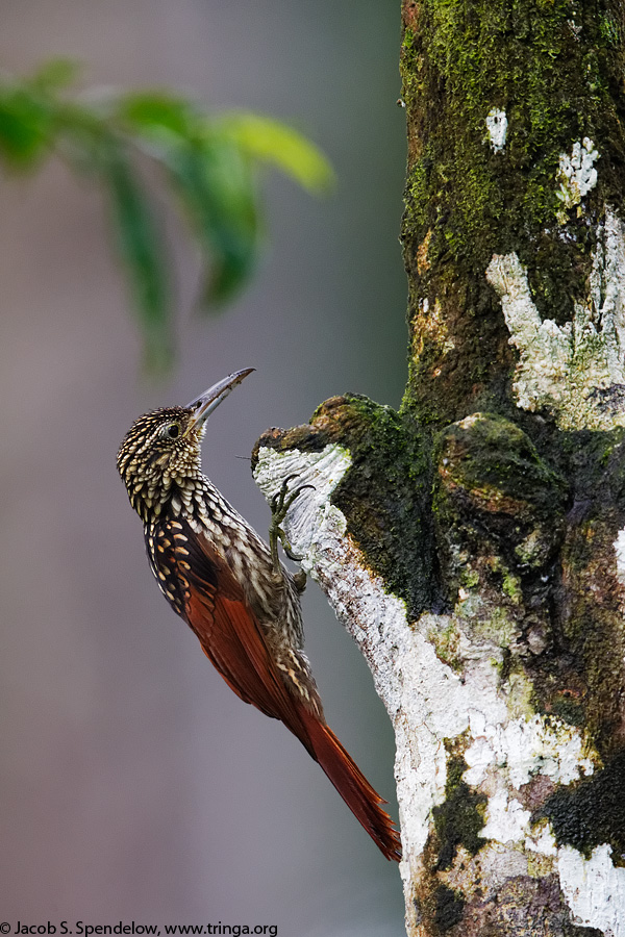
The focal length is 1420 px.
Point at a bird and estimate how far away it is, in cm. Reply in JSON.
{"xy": [238, 588], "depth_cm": 52.0}
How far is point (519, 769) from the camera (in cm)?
35.8
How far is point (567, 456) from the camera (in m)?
0.375
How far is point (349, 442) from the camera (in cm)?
39.2
